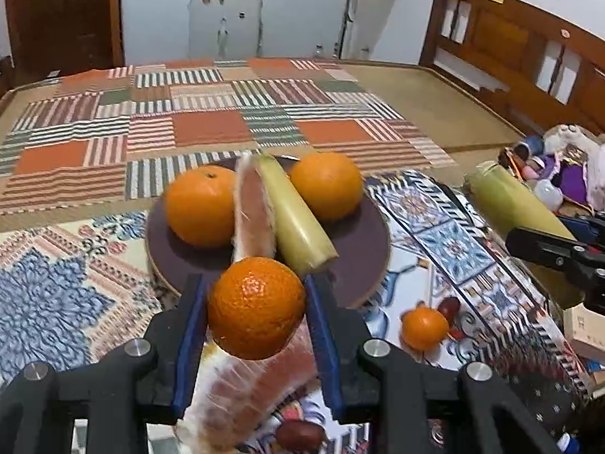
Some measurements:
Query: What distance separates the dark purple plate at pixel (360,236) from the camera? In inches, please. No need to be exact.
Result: 11 in
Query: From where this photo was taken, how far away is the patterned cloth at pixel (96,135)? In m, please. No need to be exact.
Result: 0.77 m
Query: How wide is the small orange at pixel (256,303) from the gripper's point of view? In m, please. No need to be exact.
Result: 0.03 m
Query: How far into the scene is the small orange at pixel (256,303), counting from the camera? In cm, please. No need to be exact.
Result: 11 cm
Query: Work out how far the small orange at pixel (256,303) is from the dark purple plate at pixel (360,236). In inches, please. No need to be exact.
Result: 8 in
